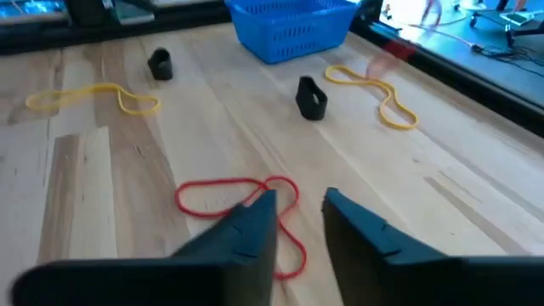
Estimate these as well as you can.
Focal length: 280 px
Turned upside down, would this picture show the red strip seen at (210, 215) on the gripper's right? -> yes
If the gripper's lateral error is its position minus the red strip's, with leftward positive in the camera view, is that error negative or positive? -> negative
